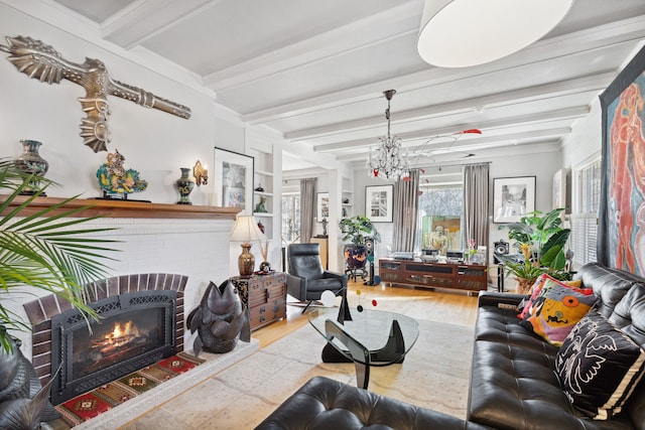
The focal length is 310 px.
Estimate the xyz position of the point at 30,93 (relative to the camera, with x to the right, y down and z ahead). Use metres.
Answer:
(-1.87, -0.78, 1.98)

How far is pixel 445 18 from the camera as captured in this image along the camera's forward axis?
3.89 feet

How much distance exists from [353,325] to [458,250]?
3988 mm

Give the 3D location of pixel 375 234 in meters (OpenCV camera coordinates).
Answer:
(1.14, 0.41, 6.66)

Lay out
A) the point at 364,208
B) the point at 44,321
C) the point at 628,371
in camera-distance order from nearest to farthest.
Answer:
the point at 628,371
the point at 44,321
the point at 364,208

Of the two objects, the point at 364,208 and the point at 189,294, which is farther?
the point at 364,208

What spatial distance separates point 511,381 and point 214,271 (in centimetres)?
255

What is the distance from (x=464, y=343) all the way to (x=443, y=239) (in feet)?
11.1

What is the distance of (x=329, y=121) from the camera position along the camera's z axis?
4273 mm

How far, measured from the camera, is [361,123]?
4156 mm

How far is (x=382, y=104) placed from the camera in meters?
3.62

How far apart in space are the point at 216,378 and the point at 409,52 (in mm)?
3048

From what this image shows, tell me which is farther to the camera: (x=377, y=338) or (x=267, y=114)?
(x=267, y=114)

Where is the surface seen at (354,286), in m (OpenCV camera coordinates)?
(0.62, 1.39, 6.00)

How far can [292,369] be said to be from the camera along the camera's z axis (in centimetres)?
263

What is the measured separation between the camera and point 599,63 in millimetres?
2650

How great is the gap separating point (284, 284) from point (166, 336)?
63.9 inches

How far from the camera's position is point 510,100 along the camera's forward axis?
324cm

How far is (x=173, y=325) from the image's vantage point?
2.69 meters

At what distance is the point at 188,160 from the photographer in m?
2.97

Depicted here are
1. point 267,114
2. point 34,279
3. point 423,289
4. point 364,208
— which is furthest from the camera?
point 364,208

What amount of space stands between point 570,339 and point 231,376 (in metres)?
2.33

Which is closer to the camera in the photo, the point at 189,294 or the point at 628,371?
the point at 628,371
